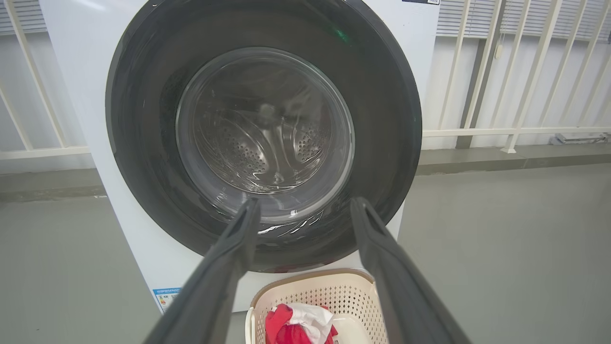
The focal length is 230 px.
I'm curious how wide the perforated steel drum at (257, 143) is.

32.1 cm

